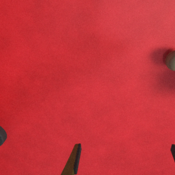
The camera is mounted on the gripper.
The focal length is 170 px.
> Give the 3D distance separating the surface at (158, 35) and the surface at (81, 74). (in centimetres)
Approximately 17.9 cm.
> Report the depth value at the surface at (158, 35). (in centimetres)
The depth is 31.2 cm.
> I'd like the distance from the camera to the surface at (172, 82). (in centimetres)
Roughly 35.5 cm.
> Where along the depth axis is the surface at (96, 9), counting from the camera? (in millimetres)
Looks like 309 mm.
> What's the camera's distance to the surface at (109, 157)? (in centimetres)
Roughly 51.8 cm.
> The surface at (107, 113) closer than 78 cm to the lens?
Yes
